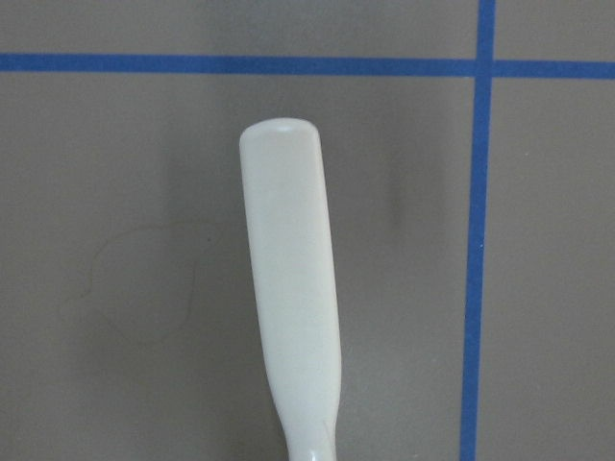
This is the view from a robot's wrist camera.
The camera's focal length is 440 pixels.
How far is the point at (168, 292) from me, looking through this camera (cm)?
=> approximately 26.4 cm
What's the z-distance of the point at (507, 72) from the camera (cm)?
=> approximately 25.6 cm
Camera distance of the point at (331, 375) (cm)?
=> approximately 21.5 cm
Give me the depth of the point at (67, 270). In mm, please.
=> approximately 261 mm
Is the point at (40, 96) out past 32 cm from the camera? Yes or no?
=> no
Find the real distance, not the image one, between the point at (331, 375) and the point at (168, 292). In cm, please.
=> approximately 11.1 cm
